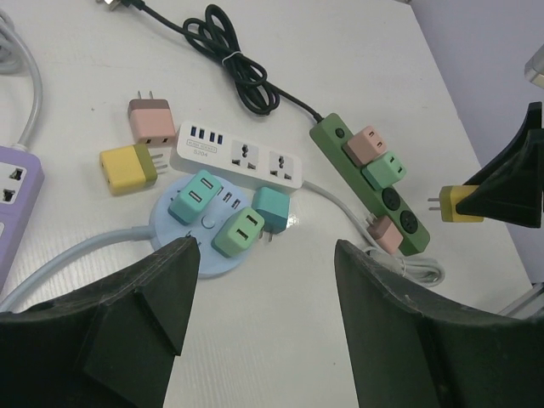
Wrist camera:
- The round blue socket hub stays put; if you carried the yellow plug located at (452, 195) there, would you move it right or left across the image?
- Left.
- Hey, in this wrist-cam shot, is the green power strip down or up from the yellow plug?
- Up.
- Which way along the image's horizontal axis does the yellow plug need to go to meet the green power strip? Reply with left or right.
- Left.
